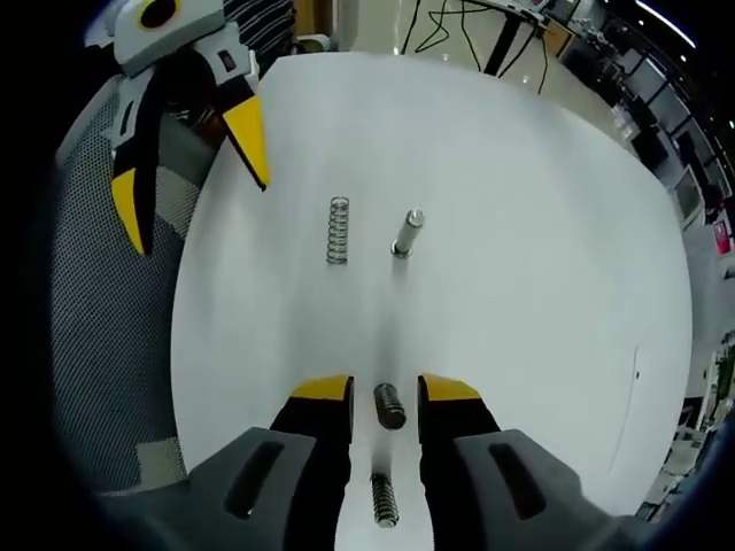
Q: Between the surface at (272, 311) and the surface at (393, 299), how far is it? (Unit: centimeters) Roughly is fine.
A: About 9 centimeters
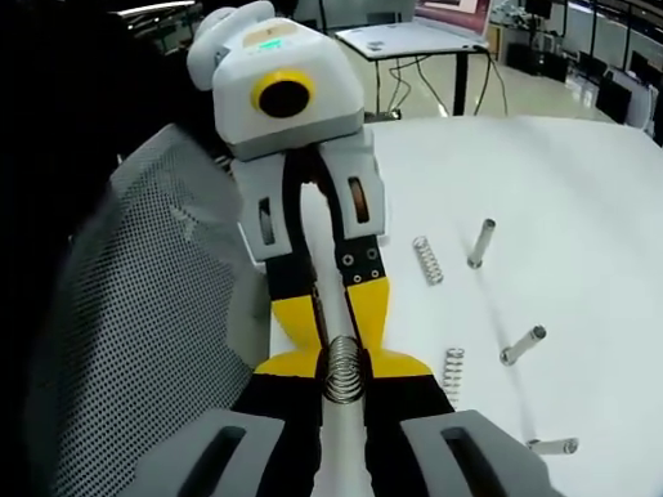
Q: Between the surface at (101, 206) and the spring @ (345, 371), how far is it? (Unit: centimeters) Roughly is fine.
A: About 20 centimeters
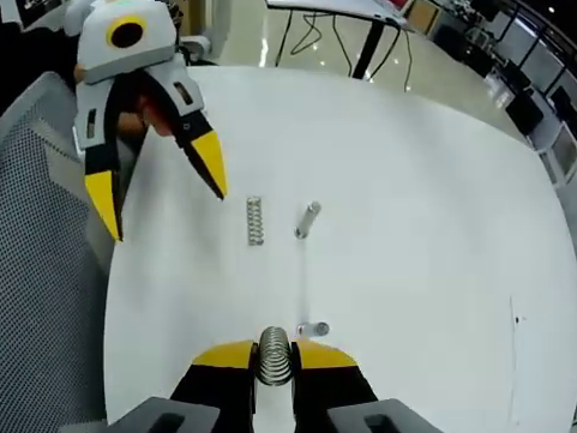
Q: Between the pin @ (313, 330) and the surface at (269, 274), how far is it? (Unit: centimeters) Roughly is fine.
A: About 8 centimeters
